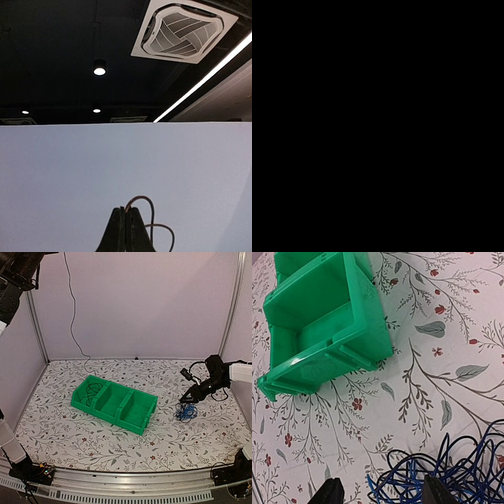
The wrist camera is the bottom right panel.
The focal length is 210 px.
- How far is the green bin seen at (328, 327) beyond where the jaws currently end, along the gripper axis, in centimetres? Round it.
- 22 cm
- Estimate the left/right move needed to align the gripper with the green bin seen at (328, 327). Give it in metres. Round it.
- 0.07 m to the left
